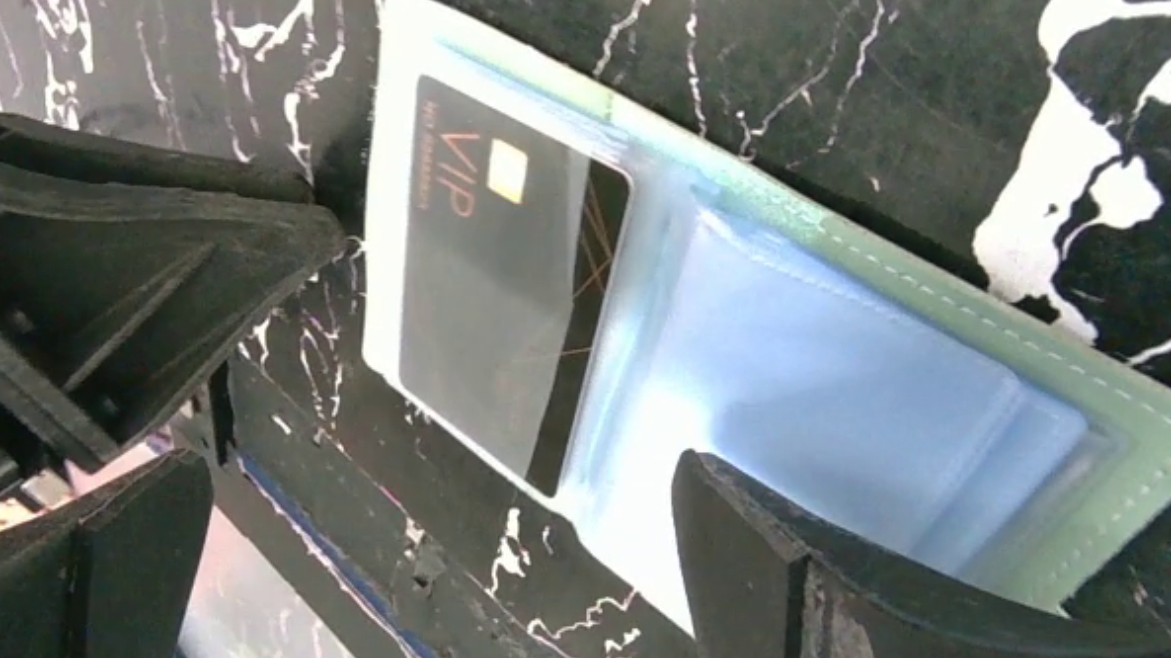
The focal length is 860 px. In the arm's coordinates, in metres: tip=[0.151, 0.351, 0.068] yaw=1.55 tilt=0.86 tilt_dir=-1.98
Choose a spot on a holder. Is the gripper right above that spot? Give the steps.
Holder: pixel (929, 400)
Where the gripper would land: (592, 376)
Offset right in the picture ≈ 0.061 m
Offset up in the picture ≈ 0.023 m (measured parallel to the ground, though from here the point appears below the landing spot)
Picture right, in the arm's axes = (cos(yaw), sin(yaw)) = (cos(1.55), sin(1.55)) = (0.021, 1.000)
Picture up, in the arm's axes = (-sin(yaw), cos(yaw)) = (-1.000, 0.021)
Move = offset right * picture right + offset up * picture up = 0.061 * (0.021, 1.000) + 0.023 * (-1.000, 0.021) = (-0.022, 0.061) m
Target = tip + move = (0.151, 0.351) + (-0.022, 0.061) = (0.129, 0.412) m
Length of the move = sqrt((-0.022)^2 + 0.061^2) = 0.065 m
Lined up (within 0.02 m)? 0.065 >= 0.02, so no
